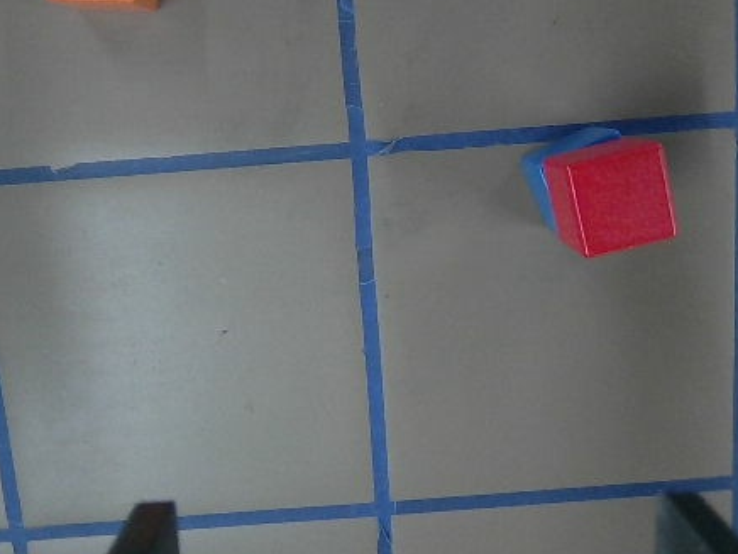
- depth to the point at [354, 421]: 51.8 cm
- sensor-to-point at [87, 80] distance: 46.7 cm
- camera-to-point at [593, 160] distance: 39.0 cm
- the point at [285, 263] camera distance: 49.4 cm
